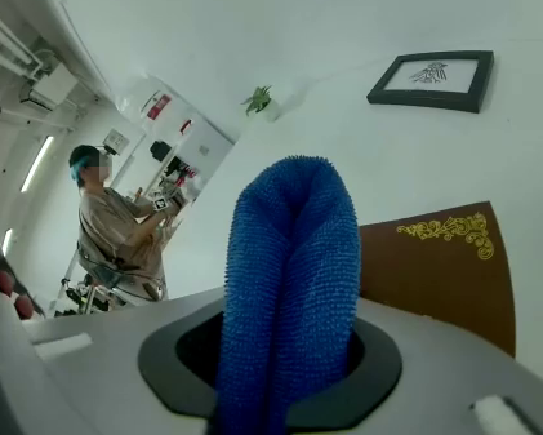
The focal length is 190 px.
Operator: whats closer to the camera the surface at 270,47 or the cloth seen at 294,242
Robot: the cloth seen at 294,242
